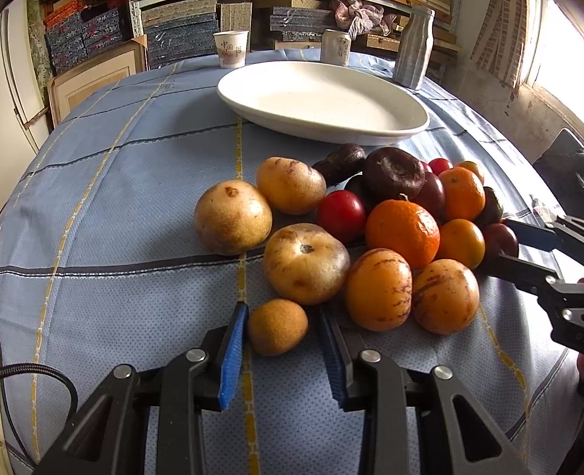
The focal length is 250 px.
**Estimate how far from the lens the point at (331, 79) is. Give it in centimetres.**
Approximately 33.1 centimetres.

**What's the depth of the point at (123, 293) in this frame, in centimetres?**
Depth: 12.3 centimetres.

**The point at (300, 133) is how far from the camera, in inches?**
Depth: 7.7 inches.

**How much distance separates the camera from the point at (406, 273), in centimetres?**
Around 10.5 centimetres.

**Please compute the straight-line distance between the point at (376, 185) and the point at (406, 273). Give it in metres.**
Close to 0.062 metres.

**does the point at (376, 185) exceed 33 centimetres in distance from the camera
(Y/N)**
N

